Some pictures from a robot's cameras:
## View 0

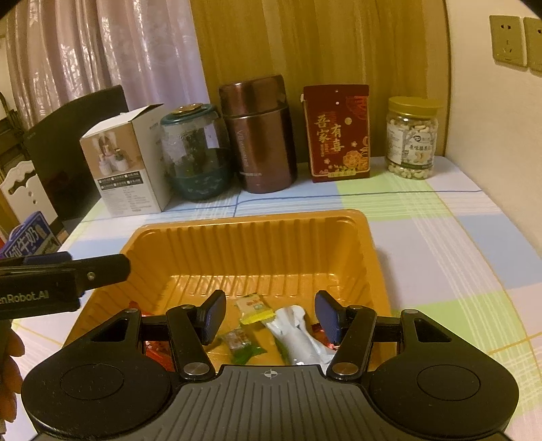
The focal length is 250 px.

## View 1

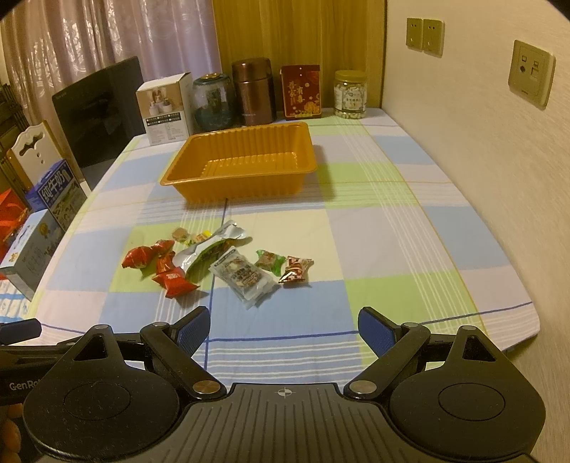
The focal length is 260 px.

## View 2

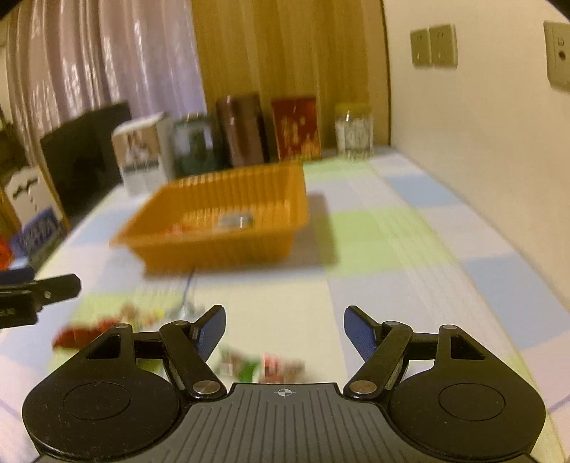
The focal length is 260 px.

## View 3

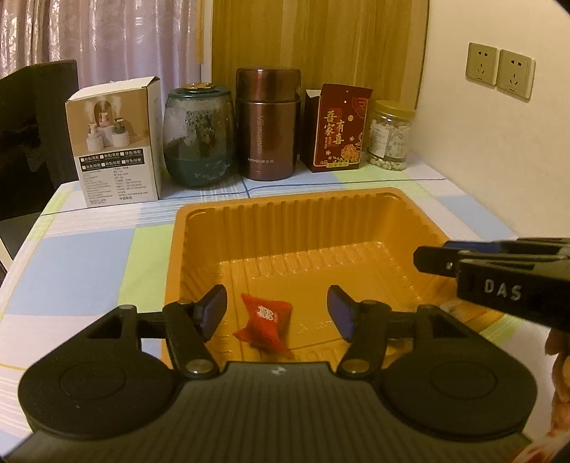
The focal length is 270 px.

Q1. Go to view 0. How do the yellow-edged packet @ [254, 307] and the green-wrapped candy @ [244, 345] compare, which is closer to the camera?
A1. green-wrapped candy

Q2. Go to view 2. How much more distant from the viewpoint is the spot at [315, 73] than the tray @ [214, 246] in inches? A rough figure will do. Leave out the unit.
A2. 11

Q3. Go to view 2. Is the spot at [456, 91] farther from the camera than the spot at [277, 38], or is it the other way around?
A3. spot at [277, 38]

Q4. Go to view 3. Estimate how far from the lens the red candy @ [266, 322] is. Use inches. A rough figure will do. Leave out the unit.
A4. 8

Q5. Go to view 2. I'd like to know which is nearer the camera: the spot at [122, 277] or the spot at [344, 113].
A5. spot at [122, 277]

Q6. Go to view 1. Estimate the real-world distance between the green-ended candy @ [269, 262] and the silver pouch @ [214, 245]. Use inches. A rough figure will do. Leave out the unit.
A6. 3

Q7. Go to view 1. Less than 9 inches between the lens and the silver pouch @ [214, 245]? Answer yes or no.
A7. No.

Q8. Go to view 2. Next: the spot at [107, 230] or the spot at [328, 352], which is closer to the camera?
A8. spot at [328, 352]

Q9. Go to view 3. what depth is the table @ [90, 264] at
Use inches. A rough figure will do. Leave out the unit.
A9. 11

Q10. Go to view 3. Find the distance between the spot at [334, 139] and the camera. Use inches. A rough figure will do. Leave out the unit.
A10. 18

